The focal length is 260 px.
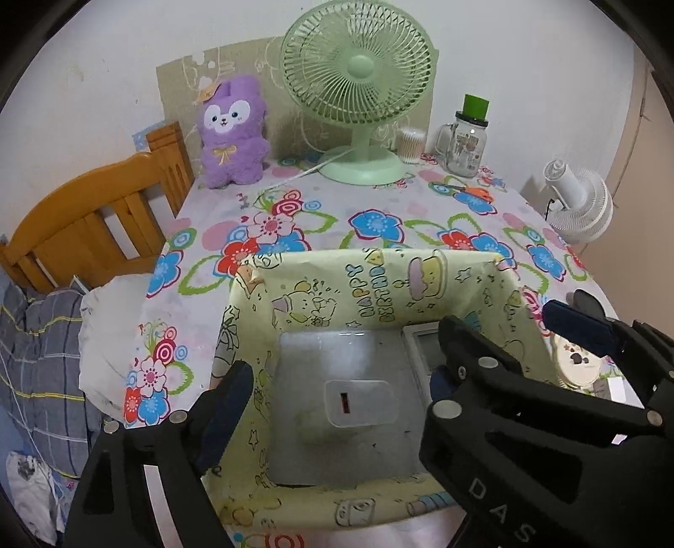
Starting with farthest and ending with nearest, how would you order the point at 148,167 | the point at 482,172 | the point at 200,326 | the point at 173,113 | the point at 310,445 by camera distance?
the point at 482,172 → the point at 148,167 → the point at 173,113 → the point at 200,326 → the point at 310,445

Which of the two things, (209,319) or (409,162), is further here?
(409,162)

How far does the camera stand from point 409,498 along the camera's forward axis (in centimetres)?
8.4

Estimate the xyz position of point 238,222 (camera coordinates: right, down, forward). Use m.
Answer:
(-0.150, -0.107, 0.354)

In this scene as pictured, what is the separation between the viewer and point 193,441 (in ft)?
0.20

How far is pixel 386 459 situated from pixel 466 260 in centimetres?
16.2

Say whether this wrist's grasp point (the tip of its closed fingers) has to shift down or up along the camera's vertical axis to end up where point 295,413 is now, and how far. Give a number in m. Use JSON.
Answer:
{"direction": "down", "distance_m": 0.059}

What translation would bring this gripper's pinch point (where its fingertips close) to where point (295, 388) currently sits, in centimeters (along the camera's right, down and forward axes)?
(-3.6, 4.2, 7.0)

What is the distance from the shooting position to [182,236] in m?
0.34

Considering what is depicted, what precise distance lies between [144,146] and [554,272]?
81.1cm

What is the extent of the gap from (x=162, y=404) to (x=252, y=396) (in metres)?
0.13

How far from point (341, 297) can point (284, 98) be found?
1.544 feet

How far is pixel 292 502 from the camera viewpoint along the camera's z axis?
3.52 inches

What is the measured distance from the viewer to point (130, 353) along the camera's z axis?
215mm

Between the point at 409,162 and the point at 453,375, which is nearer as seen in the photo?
the point at 453,375

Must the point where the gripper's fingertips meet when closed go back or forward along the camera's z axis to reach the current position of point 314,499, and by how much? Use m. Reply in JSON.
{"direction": "back", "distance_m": 0.036}

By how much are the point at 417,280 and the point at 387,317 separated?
0.04 m

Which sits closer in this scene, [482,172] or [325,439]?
[325,439]

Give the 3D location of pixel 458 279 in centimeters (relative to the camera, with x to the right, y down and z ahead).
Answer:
(9.2, -1.2, 18.5)

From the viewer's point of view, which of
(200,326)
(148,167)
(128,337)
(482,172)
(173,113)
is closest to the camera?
(200,326)

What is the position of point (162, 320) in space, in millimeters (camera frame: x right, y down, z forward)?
(-201, 29, 245)

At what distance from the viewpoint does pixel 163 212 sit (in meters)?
0.52

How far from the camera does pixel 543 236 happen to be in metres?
0.36

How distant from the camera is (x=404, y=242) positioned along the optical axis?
0.33 metres

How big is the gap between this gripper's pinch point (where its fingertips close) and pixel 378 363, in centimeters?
9.5

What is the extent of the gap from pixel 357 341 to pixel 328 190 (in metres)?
0.29

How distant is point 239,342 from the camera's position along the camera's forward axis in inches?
5.42
